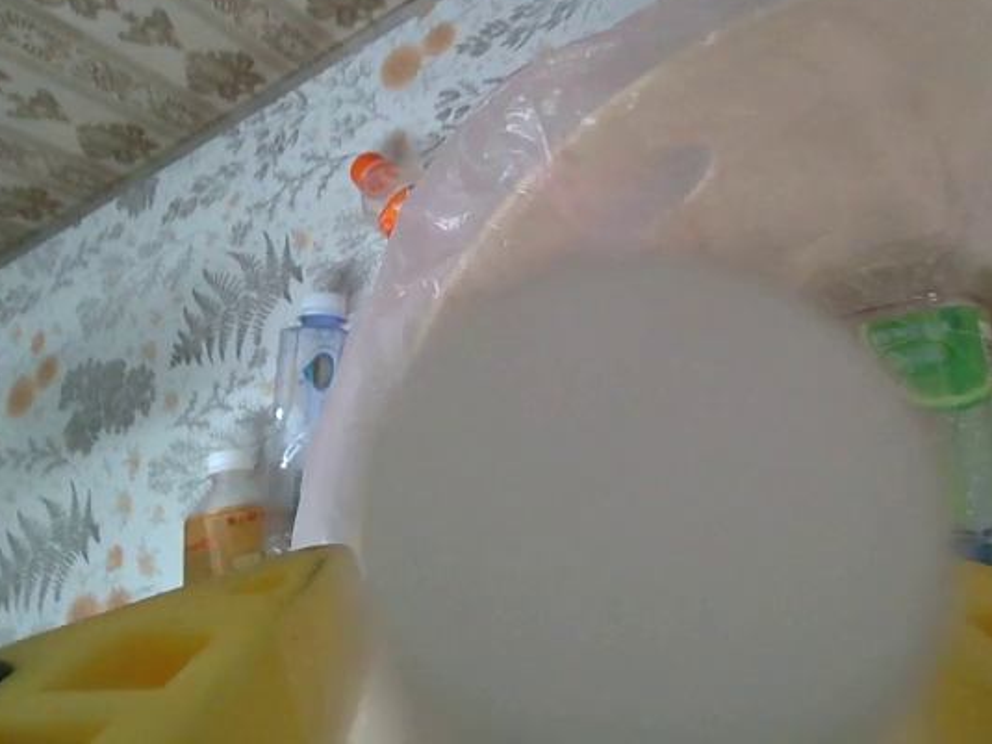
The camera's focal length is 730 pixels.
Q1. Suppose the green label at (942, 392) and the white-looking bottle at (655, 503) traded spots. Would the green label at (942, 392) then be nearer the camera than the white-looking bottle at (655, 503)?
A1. Yes.

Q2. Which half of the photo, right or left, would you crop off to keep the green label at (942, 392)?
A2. Left.

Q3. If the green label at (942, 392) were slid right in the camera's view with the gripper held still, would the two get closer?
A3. No.

